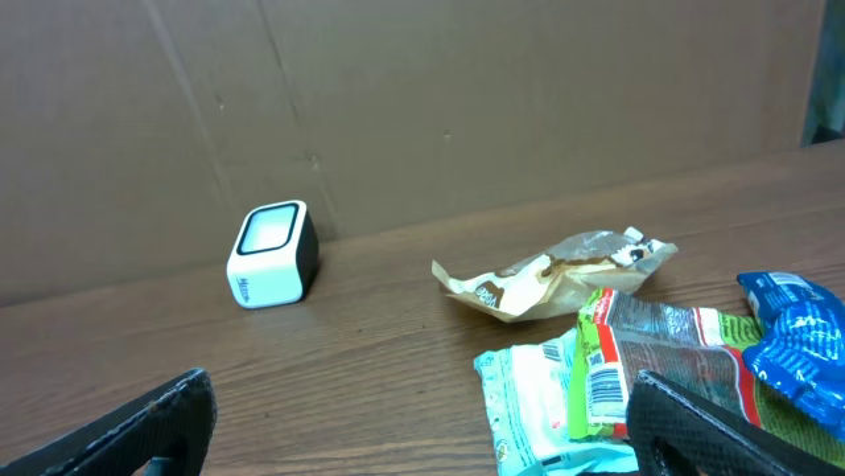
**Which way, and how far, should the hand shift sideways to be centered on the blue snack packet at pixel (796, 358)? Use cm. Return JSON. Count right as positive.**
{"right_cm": 18.6}

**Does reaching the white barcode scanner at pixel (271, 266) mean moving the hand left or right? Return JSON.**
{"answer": "left"}

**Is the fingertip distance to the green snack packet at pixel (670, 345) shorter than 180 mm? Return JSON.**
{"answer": false}

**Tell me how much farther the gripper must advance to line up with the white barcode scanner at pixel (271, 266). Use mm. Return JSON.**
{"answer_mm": 368}

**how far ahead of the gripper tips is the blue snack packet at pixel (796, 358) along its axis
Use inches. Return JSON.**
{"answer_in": 3.7}

